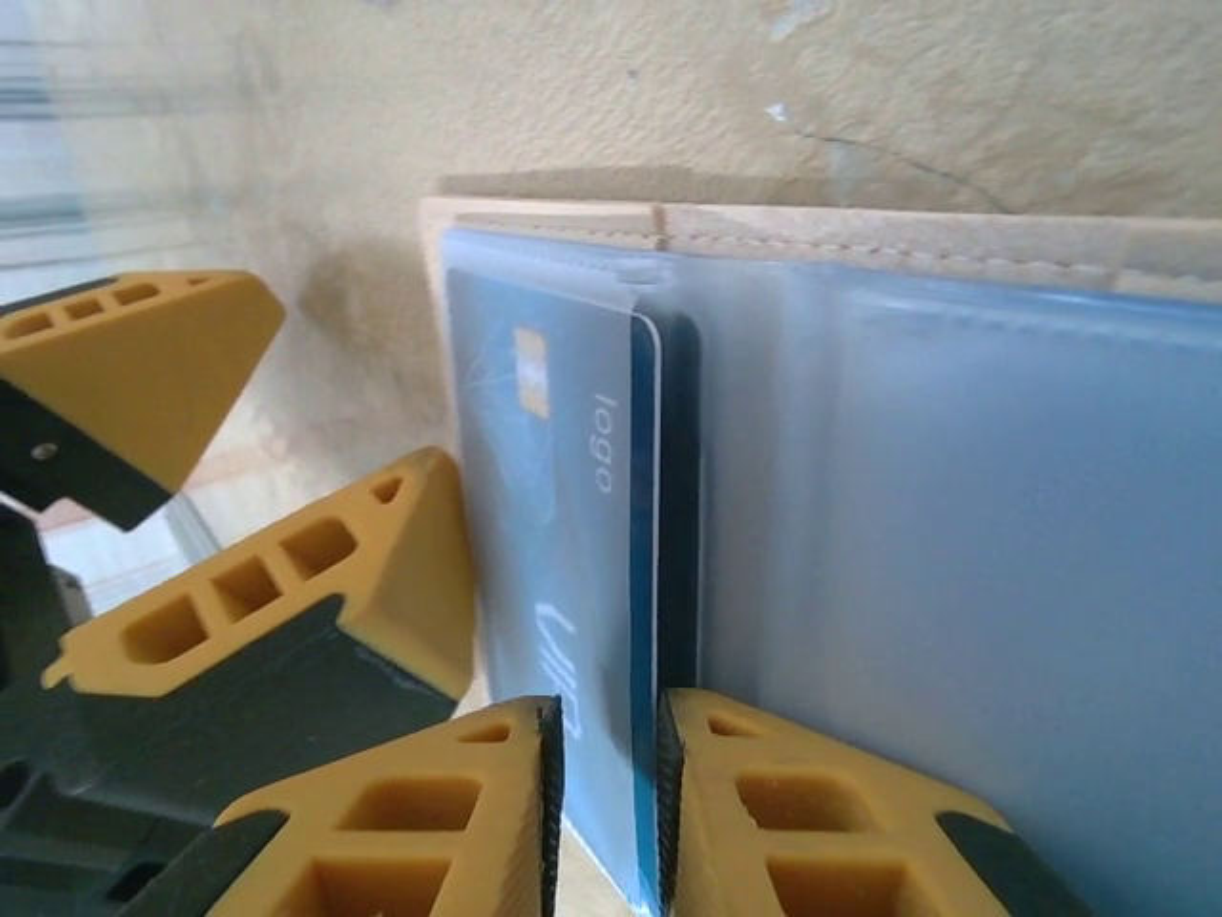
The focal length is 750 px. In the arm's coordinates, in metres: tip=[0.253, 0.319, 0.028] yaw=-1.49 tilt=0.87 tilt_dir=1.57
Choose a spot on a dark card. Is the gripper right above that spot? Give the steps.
Dark card: pixel (680, 497)
Spot straight below the gripper: (648, 703)
Gap right in the picture ≈ 0.000 m
Gap up in the picture ≈ 0.028 m
Picture right, in the arm's axes = (cos(yaw), sin(yaw)) = (cos(-1.49), sin(-1.49)) = (0.081, -0.997)
Picture up, in the arm's axes = (-sin(yaw), cos(yaw)) = (0.997, 0.081)
Move = gap right · picture right + gap up · picture up = 0.000 · (0.081, -0.997) + 0.028 · (0.997, 0.081) = (0.028, 0.002) m
Target = tip + move = (0.253, 0.319) + (0.028, 0.002) = (0.281, 0.321) m
Distance to move = √(0.028² + 0.002²) = 0.028 m
Lined up (within 0.02 m)? 0.028 ≥ 0.02, so no
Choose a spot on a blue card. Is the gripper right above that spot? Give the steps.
Blue card: pixel (564, 554)
Spot straight below the gripper: (648, 703)
Gap right in the picture ≈ -0.019 m
Gap up in the picture ≈ 0.013 m
Picture right, in the arm's axes = (cos(yaw), sin(yaw)) = (cos(-1.49), sin(-1.49)) = (0.081, -0.997)
Picture up, in the arm's axes = (-sin(yaw), cos(yaw)) = (0.997, 0.081)
Move = gap right · picture right + gap up · picture up = -0.019 · (0.081, -0.997) + 0.013 · (0.997, 0.081) = (0.011, 0.020) m
Target = tip + move = (0.253, 0.319) + (0.011, 0.020) = (0.264, 0.339) m
Distance to move = √(0.011² + 0.020²) = 0.023 m
Lined up (within 0.02 m)? 0.023 ≥ 0.02, so no
